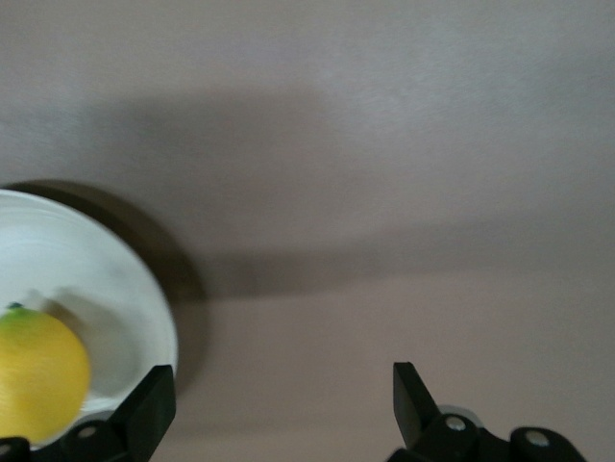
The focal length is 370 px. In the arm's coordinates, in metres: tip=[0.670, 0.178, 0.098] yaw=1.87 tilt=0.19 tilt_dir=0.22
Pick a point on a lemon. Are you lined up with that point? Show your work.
Lemon: pixel (39, 372)
Going straight down, the gripper lands at: (295, 271)
Gap right in the picture ≈ -0.147 m
Gap up in the picture ≈ -0.034 m
Picture right, in the arm's axes = (cos(yaw), sin(yaw)) = (cos(1.87), sin(1.87)) = (-0.295, 0.956)
Picture up, in the arm's axes = (-sin(yaw), cos(yaw)) = (-0.956, -0.295)
Move = gap right × picture right + gap up × picture up = -0.147 × (-0.295, 0.956) + (-0.034) × (-0.956, -0.295) = (0.076, -0.131) m
New position = tip + move = (0.670, 0.178) + (0.076, -0.131) = (0.746, 0.047) m
Distance to move = √(0.076² + (-0.131)²) = 0.151 m
Lined up (within 0.02 m)? 0.151 ≥ 0.02, so no
